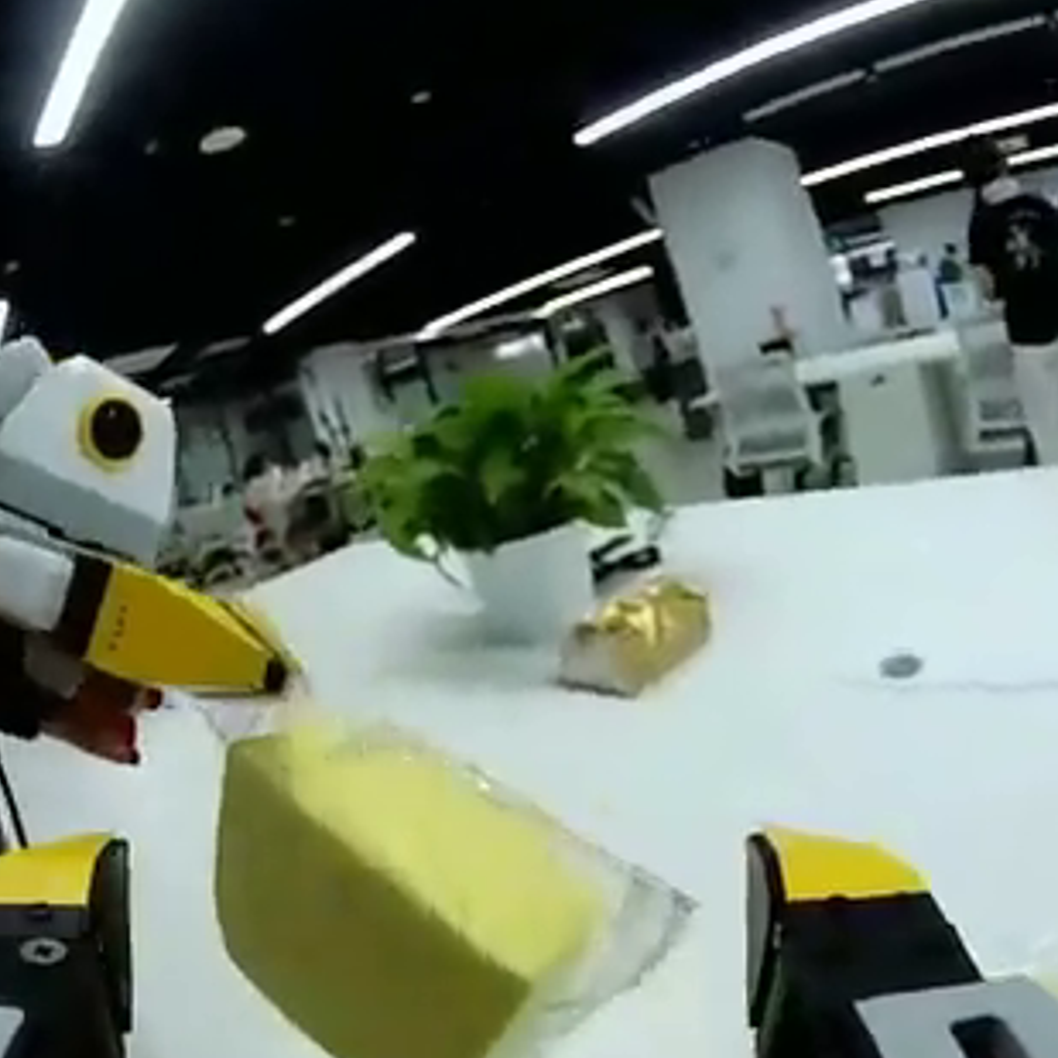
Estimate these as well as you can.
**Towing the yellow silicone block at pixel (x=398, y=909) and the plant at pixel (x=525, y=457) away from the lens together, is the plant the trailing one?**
no

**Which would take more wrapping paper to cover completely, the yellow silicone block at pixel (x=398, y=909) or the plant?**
the plant

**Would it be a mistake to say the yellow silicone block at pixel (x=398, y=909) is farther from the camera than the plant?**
yes

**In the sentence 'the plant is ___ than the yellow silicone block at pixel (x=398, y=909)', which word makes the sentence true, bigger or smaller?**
bigger

